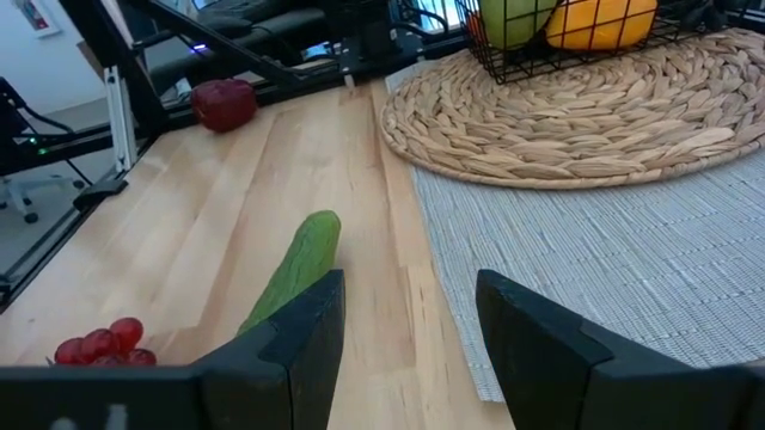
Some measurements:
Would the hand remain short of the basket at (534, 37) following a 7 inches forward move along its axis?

Yes.

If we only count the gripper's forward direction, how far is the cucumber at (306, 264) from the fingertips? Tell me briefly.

About 4.4 inches.

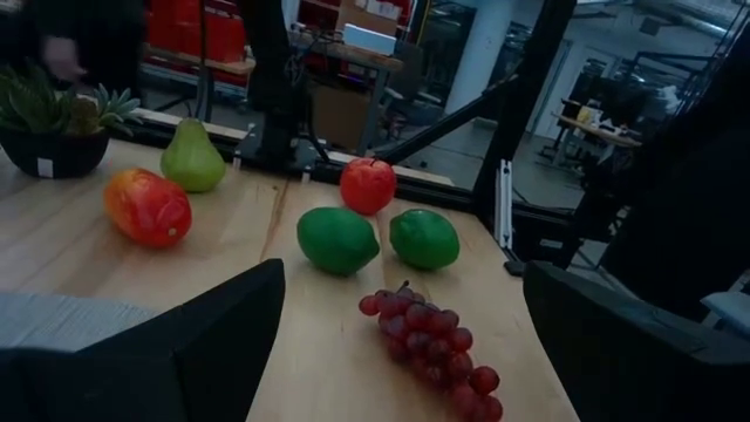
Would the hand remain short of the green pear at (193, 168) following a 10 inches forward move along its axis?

Yes.

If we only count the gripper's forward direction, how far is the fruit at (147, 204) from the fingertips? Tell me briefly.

About 9.1 inches.

